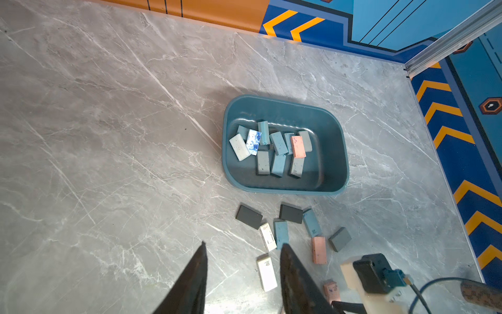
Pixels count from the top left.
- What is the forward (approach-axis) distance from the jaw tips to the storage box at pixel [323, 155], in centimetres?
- 28.9 centimetres
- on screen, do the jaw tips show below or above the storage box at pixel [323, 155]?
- Below
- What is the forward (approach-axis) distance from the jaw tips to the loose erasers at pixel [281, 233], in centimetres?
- 16.5 centimetres
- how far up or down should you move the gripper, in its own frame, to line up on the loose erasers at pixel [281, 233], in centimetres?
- 18.0 centimetres down
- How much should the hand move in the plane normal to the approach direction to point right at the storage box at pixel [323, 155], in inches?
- 6.9 inches to the right / 3.6 inches down
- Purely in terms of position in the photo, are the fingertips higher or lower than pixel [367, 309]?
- Higher
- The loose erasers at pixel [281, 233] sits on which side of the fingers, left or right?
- Right
